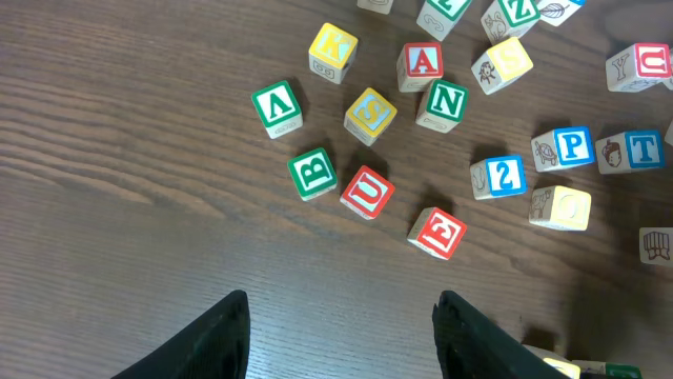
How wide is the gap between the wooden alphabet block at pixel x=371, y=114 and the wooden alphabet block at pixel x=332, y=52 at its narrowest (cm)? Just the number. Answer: 2.1
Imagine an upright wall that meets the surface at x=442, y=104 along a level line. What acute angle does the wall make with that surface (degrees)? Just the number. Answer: 89
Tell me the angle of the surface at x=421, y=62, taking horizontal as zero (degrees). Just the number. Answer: 1
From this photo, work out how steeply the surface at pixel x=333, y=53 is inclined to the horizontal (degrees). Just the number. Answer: 3
